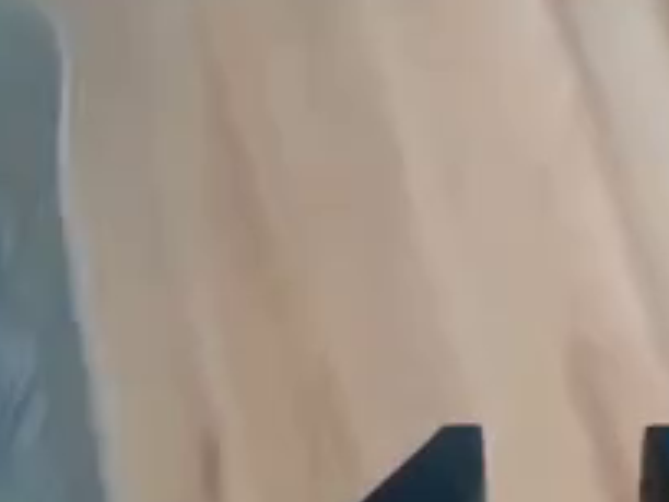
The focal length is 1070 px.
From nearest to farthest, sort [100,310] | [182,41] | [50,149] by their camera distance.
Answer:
[50,149] < [100,310] < [182,41]

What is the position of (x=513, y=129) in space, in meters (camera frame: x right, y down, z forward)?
(0.074, -0.049, 0.428)

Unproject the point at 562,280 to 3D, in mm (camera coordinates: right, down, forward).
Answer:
(89, 11, 404)

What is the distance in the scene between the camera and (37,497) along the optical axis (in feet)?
1.023

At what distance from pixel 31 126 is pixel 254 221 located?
0.284ft

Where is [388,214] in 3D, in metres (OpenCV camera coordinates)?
(0.021, -0.013, 0.393)

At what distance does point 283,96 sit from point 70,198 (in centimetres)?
8.8

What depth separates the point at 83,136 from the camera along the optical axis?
1.212 ft

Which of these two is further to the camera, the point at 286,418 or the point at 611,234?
the point at 611,234

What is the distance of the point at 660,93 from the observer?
1.520ft

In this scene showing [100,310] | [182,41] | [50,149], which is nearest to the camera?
[50,149]

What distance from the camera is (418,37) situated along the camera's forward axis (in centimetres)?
43.3

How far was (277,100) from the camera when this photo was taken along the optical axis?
0.399 metres

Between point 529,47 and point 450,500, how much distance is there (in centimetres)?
38.8

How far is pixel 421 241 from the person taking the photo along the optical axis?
1.289ft

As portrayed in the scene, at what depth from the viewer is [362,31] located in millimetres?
424

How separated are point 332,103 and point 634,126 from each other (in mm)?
137

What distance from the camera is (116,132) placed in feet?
1.226

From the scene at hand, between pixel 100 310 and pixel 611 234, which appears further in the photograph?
pixel 611 234

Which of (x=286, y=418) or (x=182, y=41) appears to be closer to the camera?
(x=286, y=418)

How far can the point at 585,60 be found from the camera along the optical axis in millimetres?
456

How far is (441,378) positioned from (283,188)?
8.8cm

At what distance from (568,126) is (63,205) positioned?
20.6 centimetres
